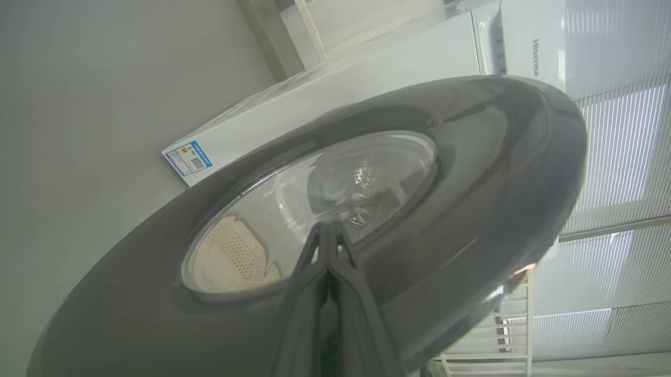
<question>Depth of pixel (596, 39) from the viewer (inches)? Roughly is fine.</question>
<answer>37</answer>
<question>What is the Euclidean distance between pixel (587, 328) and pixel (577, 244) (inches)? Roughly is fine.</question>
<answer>35</answer>
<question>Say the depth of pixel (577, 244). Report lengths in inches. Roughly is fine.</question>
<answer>59</answer>
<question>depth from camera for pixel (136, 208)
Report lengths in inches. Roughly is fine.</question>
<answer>21</answer>
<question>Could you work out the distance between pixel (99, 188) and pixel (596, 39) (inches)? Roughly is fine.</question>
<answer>67</answer>
